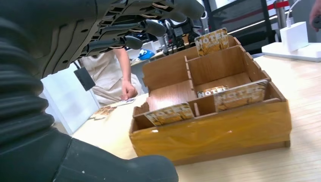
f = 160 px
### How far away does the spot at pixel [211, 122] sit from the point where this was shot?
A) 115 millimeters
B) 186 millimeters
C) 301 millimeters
B

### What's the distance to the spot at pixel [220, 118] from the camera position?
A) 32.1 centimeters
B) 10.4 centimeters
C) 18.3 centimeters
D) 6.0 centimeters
C

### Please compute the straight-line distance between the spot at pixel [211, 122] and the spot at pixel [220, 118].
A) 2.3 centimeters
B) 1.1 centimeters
B

